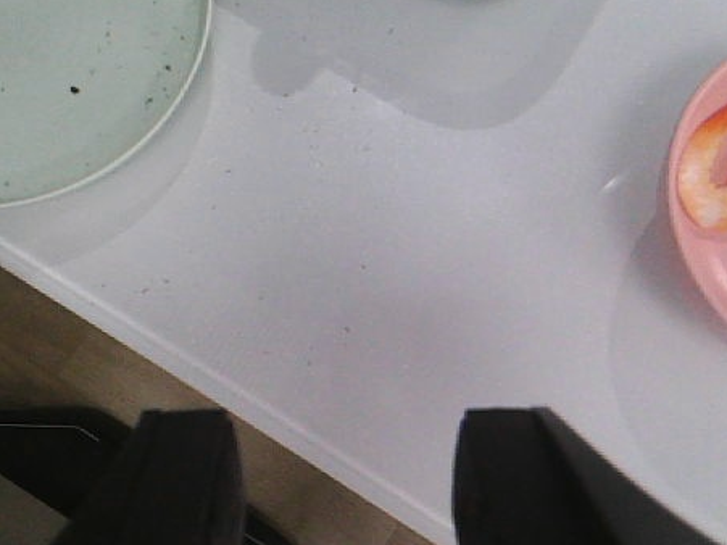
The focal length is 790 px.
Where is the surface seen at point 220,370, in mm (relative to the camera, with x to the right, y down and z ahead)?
(-58, 39, 320)

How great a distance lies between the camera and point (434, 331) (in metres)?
0.326

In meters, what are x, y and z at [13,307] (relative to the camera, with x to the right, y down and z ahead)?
(-0.493, 0.049, 1.106)

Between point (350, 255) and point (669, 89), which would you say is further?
point (669, 89)

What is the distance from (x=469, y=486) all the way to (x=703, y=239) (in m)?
0.261

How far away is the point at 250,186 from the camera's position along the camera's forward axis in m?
0.338

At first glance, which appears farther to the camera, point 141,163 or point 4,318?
point 4,318

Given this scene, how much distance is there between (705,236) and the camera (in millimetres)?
326

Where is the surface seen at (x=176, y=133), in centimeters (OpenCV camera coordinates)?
(-8.2, -6.1, 34.3)

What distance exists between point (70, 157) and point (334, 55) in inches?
4.86

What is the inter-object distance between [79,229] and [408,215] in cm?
14.0

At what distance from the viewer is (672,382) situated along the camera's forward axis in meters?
0.324

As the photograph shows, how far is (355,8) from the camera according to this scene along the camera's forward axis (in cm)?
35.9

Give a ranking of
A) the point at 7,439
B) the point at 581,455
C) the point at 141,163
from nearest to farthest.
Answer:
1. the point at 581,455
2. the point at 141,163
3. the point at 7,439

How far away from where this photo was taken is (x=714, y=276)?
325mm

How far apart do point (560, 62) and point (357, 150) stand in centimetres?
9.9

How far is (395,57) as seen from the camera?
354mm

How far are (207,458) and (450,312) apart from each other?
0.239 metres

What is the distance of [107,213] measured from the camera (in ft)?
1.095

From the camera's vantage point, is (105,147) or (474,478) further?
(105,147)

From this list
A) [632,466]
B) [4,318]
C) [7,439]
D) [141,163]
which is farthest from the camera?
[4,318]

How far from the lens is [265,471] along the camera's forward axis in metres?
1.050

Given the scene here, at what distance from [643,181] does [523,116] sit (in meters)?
0.058
